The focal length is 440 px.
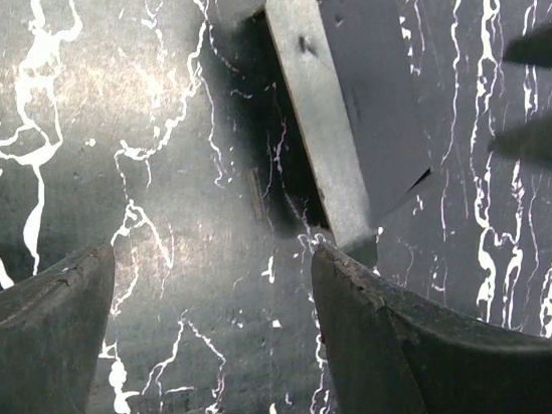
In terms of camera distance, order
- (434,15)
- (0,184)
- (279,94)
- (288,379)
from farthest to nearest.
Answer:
(434,15) → (288,379) → (279,94) → (0,184)

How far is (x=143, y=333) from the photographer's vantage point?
0.717 ft

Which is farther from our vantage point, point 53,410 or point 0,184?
point 0,184

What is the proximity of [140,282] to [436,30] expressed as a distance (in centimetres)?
26.2

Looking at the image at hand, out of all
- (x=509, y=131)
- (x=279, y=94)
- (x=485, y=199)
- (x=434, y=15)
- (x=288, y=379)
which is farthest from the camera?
(x=485, y=199)

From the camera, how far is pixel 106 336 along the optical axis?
20.7 centimetres

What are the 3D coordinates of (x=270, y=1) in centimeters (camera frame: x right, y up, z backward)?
(-0.2, 8.7, -18.3)

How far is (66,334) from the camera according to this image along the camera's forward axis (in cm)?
9.7

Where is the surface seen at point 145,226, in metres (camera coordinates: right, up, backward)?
(-0.066, -0.010, -0.212)

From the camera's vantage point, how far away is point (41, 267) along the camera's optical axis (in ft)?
0.61

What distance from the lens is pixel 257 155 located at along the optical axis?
245 millimetres

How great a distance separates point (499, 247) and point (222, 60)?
29.6 centimetres

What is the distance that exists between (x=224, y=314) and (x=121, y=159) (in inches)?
4.13

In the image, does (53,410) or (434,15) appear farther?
(434,15)

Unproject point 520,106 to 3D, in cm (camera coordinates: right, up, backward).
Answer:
(20.0, 8.4, -38.5)

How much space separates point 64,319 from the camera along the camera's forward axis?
95 mm

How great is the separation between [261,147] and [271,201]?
0.03 meters

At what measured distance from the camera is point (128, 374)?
0.710 ft

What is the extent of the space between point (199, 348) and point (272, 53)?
168 millimetres

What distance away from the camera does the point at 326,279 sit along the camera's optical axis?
0.442ft

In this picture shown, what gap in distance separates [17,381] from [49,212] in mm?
129

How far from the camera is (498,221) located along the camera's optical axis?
15.32 inches

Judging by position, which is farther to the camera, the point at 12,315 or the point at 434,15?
the point at 434,15
